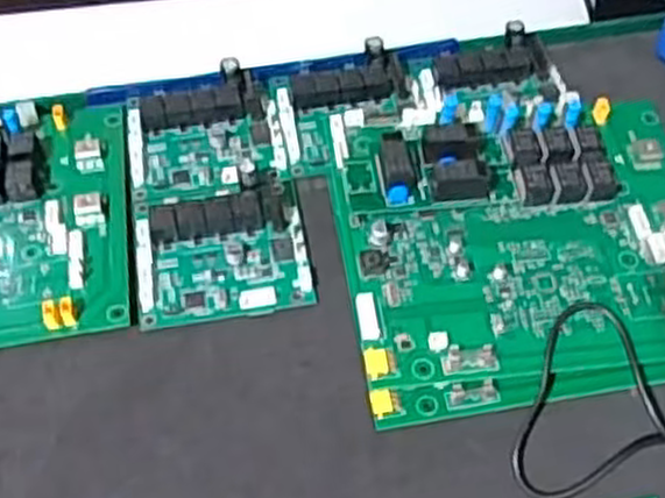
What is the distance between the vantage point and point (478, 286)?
457 millimetres

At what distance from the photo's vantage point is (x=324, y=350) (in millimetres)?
472

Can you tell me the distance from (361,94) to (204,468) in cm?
26.4

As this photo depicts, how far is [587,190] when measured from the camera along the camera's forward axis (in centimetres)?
48.4

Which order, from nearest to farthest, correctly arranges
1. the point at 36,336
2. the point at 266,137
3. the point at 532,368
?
1. the point at 532,368
2. the point at 36,336
3. the point at 266,137

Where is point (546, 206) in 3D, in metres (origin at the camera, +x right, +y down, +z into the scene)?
(0.118, -0.023, 0.488)

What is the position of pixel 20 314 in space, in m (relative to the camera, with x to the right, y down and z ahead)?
(-0.167, 0.035, 0.490)

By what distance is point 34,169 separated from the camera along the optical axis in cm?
54.0

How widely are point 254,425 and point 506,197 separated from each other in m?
0.18

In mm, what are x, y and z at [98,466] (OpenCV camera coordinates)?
(-113, 105, 441)

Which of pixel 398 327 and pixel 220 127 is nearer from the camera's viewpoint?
pixel 398 327

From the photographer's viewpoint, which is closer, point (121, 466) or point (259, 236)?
point (121, 466)

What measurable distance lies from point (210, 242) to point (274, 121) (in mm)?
99

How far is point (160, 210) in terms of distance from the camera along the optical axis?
51.3 cm

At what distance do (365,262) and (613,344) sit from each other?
13.2 cm

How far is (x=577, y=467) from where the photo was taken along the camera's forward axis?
436 millimetres

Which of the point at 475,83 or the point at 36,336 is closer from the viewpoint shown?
the point at 36,336

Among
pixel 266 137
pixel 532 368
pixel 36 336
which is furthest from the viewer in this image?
pixel 266 137

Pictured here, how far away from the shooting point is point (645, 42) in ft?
2.01

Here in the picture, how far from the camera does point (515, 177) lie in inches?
19.18

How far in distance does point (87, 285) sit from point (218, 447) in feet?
0.40

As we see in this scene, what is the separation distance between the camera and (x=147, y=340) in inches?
18.98

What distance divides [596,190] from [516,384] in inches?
4.69
